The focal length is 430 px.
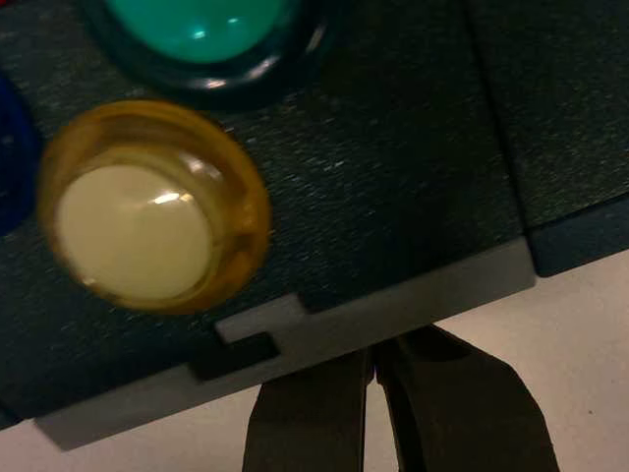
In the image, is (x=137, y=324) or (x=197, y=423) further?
(x=197, y=423)

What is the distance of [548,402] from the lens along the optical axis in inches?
7.70

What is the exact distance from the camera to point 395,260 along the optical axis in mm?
66

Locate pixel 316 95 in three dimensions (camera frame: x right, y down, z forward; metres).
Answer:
(0.000, -0.019, 0.056)

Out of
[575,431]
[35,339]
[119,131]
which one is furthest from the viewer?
[575,431]

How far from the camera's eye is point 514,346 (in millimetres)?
183

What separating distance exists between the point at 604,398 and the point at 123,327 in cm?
21.7

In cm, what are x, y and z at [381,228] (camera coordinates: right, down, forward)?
(1.0, -0.1, 6.4)

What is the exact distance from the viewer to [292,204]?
0.208 feet

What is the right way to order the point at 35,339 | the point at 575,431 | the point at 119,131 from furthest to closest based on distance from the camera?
the point at 575,431 → the point at 35,339 → the point at 119,131

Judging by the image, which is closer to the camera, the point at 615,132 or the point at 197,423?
the point at 615,132

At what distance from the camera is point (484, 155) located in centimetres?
5.9

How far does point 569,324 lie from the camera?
6.93 inches

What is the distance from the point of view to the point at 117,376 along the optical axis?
3.12 inches

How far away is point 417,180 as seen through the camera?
0.061 meters

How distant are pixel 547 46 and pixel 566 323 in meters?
0.158

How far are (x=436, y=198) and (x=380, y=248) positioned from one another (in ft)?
0.037

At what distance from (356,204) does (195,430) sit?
0.198 metres

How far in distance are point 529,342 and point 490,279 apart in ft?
0.452

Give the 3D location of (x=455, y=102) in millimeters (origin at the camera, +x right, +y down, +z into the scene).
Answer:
(19, -18, 56)

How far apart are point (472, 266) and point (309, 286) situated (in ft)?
0.086

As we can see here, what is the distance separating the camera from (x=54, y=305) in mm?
73

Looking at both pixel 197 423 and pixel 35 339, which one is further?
pixel 197 423
